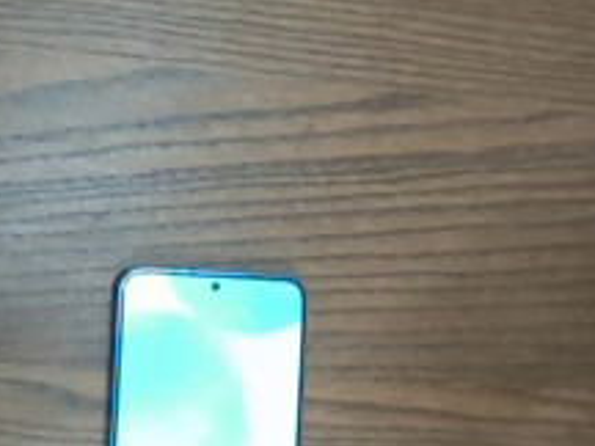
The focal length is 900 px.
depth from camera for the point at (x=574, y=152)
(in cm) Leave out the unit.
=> 42.5
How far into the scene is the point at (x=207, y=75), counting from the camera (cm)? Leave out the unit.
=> 35.8
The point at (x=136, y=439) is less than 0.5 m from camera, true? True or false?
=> True
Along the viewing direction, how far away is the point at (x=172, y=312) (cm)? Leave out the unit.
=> 34.1
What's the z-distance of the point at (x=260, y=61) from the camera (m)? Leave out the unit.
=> 0.367
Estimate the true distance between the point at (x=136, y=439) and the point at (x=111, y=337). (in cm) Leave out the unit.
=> 3.9
